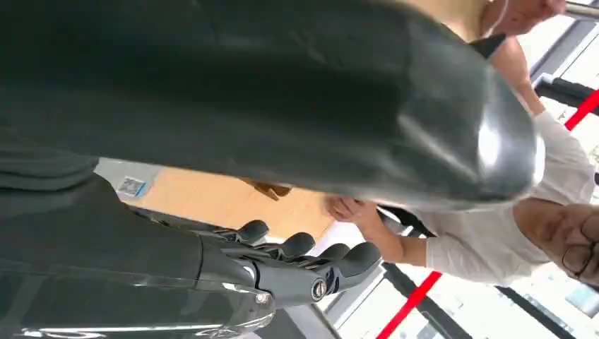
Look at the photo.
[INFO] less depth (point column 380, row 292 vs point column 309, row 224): Point column 309, row 224.
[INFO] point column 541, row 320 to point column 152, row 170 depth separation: 215.7 cm.
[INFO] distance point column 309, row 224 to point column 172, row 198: 33.9 cm.
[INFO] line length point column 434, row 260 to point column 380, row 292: 296.9 cm.
